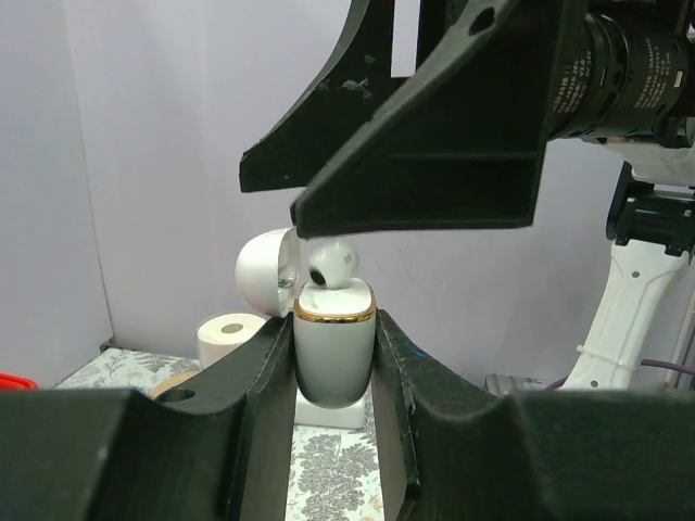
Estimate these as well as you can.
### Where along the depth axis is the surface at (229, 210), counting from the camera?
about 73.7 centimetres

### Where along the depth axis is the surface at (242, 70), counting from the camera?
about 65.8 centimetres

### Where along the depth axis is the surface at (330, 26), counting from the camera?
about 61.6 centimetres

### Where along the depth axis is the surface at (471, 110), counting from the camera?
about 13.1 centimetres

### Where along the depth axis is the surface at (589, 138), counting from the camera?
about 21.9 centimetres

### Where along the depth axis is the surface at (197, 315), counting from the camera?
about 81.8 centimetres

